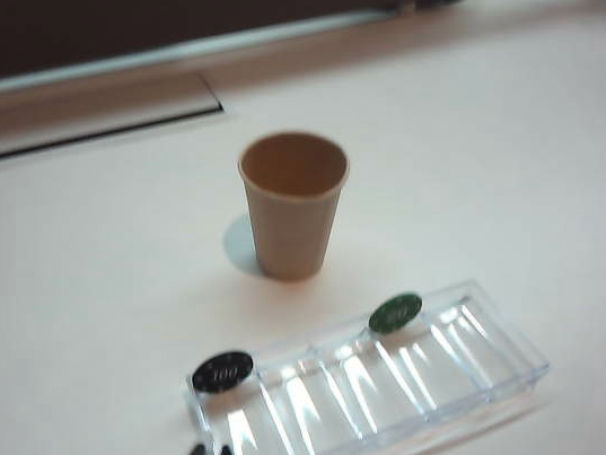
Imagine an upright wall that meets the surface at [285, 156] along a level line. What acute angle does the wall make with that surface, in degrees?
21°
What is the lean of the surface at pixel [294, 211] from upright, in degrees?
10°
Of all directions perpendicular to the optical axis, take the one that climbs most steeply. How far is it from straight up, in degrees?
43°
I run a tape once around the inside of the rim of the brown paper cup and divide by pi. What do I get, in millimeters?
67 millimetres
